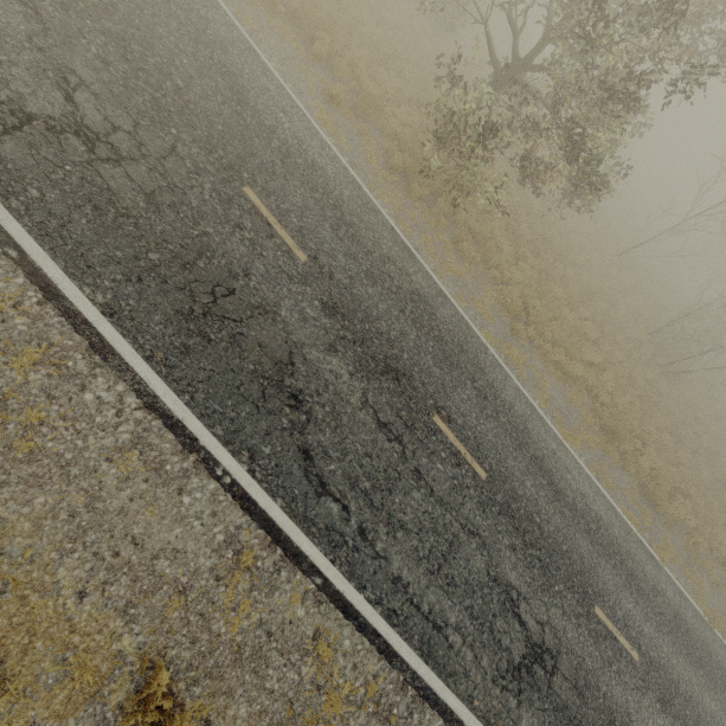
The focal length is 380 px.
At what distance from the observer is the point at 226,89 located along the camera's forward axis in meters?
8.05

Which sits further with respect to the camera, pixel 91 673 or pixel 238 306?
pixel 238 306

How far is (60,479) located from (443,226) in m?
10.9

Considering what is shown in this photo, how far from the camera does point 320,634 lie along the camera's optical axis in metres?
5.21

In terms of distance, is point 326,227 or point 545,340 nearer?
point 326,227

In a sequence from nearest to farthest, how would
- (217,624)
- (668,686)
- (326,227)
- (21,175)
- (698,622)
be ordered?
(217,624)
(21,175)
(326,227)
(668,686)
(698,622)

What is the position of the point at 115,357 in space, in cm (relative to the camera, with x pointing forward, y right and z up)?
(495, -325, 8)

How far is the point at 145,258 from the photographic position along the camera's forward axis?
5600 mm

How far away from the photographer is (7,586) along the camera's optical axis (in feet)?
12.2

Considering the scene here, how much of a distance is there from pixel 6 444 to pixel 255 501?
2.85 meters

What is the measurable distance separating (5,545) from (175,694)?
7.88 feet

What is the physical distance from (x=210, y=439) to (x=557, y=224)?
1911 cm

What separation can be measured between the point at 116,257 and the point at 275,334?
97.5 inches

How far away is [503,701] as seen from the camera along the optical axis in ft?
20.7

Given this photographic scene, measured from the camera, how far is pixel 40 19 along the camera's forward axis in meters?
6.07

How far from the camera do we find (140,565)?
4370 millimetres

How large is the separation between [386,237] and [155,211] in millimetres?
5306

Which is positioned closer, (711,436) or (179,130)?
(179,130)

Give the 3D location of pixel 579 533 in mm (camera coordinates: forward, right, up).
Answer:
(9372, 5354, -4219)

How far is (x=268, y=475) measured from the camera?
18.0 ft

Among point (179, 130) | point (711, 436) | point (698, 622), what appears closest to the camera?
point (179, 130)

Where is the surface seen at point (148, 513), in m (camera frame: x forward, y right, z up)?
(4.52, -2.58, -1.81)

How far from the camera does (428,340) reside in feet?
28.9
